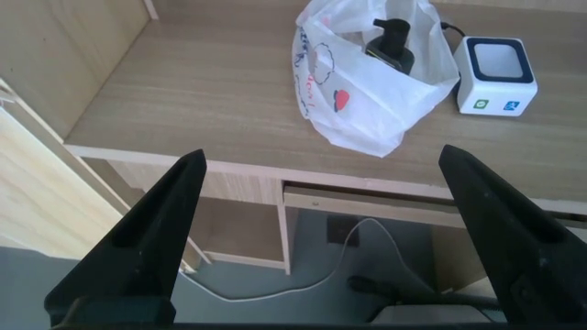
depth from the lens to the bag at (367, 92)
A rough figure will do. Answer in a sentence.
The distance from the camera to the bag at (367, 92) is 348 mm.
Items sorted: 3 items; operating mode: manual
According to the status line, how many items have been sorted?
3 items
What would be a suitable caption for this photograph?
A robotic gripper faces a wooden desk with items resting on its surface.
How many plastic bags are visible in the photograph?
There is one plastic bag visible.
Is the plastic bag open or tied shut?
The plastic bag is open at the top.
